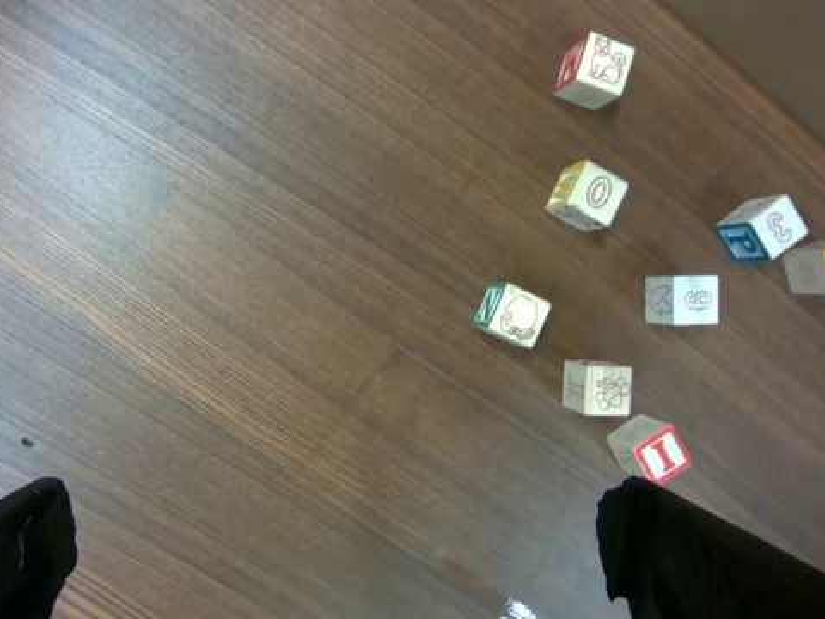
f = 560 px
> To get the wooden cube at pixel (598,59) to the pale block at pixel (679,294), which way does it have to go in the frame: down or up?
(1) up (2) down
(2)
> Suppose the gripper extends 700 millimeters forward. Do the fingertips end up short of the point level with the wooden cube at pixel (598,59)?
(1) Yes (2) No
(2)
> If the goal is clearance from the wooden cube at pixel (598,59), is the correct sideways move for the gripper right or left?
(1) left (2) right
(1)
